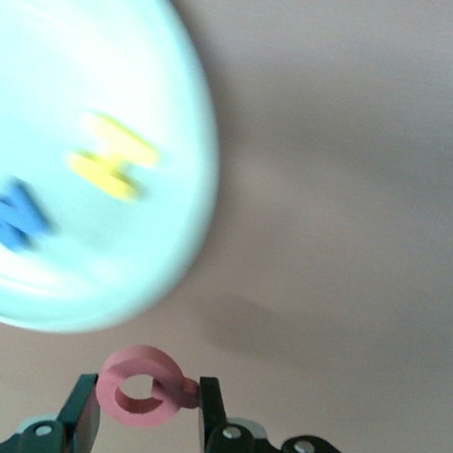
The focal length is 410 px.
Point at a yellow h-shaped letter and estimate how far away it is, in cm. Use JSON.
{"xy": [124, 147], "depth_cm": 18.1}
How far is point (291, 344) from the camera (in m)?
0.224
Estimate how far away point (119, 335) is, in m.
0.252
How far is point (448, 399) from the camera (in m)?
0.219
